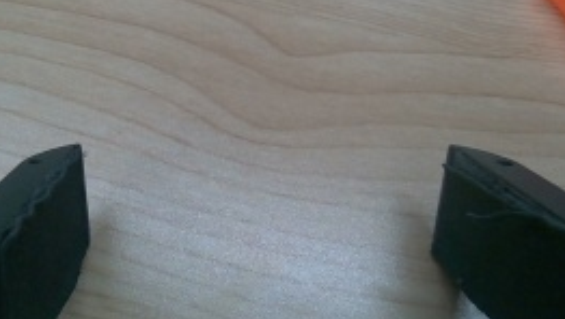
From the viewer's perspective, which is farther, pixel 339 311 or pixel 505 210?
pixel 339 311

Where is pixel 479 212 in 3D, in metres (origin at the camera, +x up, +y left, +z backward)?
(-0.008, -0.031, -0.080)

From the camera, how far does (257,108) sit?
0.392ft

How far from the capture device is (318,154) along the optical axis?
115 mm

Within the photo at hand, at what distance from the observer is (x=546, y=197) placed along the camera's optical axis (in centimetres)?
7.4

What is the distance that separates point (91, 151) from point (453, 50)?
0.330 feet

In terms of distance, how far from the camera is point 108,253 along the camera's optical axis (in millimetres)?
98

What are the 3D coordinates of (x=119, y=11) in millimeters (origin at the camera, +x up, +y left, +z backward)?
(43, 47, -130)

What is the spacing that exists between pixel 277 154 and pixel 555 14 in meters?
0.095

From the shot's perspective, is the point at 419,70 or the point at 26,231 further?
the point at 419,70

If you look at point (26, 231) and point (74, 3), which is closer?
point (26, 231)

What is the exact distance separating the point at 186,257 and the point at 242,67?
0.174 ft

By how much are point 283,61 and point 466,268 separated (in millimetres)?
69

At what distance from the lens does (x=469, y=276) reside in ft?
0.281

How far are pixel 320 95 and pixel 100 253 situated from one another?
2.61 inches

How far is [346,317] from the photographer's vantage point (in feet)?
0.323

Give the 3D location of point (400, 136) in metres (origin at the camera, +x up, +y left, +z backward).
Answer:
(0.006, -0.028, -0.120)

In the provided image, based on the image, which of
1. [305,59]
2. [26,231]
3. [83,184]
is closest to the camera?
[26,231]

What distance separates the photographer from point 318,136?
118mm

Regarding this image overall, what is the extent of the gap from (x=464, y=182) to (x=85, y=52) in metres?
0.098

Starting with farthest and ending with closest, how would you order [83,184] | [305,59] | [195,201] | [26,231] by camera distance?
[305,59]
[195,201]
[83,184]
[26,231]

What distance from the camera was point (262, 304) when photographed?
98 millimetres

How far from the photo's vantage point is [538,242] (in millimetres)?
70
